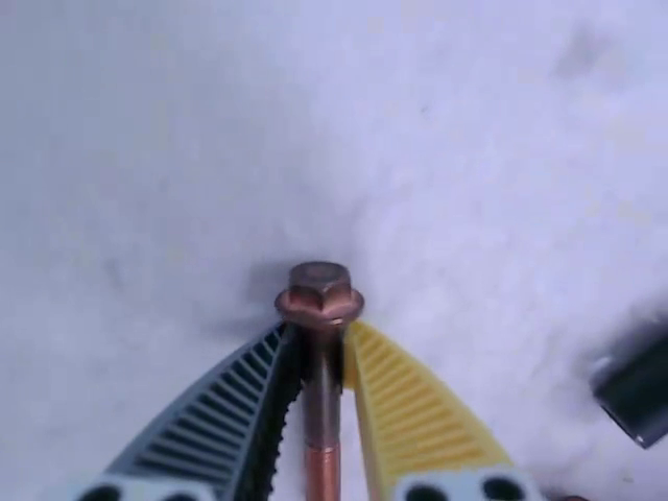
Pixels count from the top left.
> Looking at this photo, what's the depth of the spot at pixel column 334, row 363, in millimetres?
Approximately 118 millimetres
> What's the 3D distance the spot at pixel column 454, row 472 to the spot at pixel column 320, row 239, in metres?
Approximately 0.065 metres
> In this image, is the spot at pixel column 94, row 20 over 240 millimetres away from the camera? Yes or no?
No
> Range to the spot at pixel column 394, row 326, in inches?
Approximately 5.2 inches
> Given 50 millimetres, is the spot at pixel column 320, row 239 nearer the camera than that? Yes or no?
No
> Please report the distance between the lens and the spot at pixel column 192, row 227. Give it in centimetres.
Approximately 11.9 centimetres
